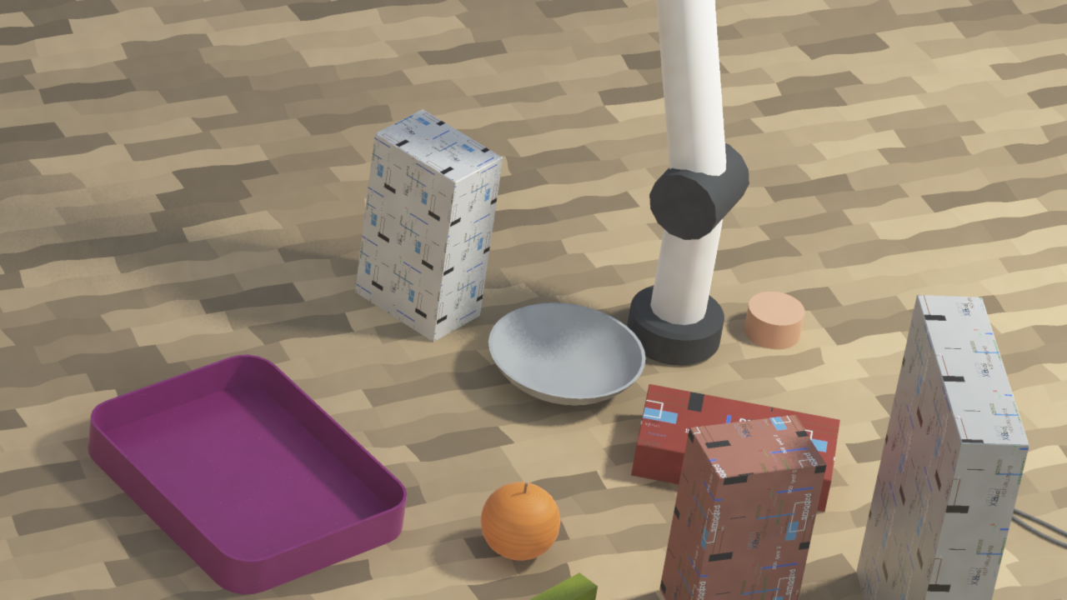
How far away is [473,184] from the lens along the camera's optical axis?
3.764 meters

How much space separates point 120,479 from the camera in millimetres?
3617

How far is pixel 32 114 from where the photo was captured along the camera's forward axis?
159.60 inches

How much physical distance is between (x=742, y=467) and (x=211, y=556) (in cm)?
44.4

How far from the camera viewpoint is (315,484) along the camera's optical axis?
11.984ft

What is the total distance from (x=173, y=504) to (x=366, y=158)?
1.990 feet

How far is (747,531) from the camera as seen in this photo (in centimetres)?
349.9

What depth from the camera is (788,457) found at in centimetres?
348.5

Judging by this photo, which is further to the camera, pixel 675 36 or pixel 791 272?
pixel 791 272

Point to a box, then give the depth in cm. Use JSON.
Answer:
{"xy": [428, 224], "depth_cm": 378.5}

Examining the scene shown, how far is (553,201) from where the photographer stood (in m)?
4.045

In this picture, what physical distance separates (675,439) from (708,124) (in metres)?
0.276

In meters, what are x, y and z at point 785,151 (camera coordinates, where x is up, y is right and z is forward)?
(0.144, 0.244, 4.164)

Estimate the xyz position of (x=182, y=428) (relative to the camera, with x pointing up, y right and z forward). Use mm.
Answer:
(-111, -301, 3692)

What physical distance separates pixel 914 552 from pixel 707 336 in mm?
451

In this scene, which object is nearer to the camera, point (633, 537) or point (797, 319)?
point (633, 537)

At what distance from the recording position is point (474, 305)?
3.866 m

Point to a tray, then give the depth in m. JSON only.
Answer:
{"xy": [247, 473], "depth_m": 3.653}
